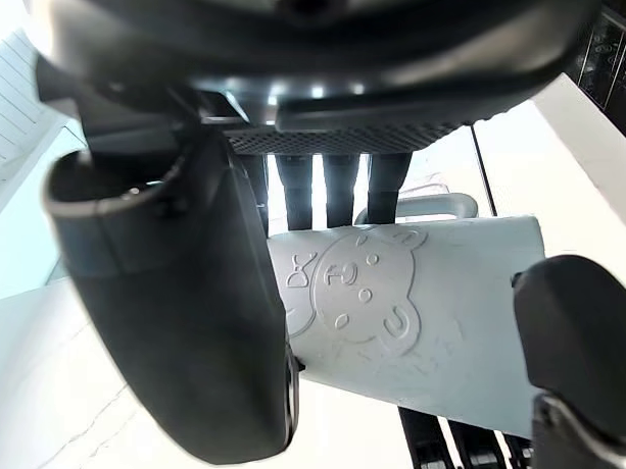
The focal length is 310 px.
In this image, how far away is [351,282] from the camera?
10.0cm

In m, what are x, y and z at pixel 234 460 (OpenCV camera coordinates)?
(-0.018, 0.051, 0.069)

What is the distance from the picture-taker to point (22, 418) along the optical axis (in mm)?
977

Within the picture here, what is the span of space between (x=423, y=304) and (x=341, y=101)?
5.8 centimetres

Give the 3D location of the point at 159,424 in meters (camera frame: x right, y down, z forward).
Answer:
(-0.030, 0.038, 0.061)

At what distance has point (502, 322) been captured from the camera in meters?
0.073

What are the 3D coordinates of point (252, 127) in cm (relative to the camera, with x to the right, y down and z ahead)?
(-1.3, -2.2, 6.4)

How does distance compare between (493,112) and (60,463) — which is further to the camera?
(60,463)

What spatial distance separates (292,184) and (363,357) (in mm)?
75

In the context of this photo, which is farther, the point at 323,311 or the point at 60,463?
the point at 60,463

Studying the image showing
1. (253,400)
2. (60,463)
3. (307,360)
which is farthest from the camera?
(60,463)

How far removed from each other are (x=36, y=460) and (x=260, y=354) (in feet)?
4.114

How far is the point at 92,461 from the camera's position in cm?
71.9

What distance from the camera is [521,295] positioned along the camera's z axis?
2.44 inches

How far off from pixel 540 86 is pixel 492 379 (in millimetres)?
64

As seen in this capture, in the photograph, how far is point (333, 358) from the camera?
0.316 ft

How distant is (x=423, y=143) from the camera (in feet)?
0.242

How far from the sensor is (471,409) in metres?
0.075

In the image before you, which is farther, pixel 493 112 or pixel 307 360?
pixel 307 360

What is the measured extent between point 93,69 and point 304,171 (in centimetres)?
8.7

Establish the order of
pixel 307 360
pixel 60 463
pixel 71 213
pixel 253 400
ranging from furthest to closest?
pixel 60 463 > pixel 307 360 > pixel 253 400 > pixel 71 213

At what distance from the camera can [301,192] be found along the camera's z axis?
0.443ft

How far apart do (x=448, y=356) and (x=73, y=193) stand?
0.277 feet
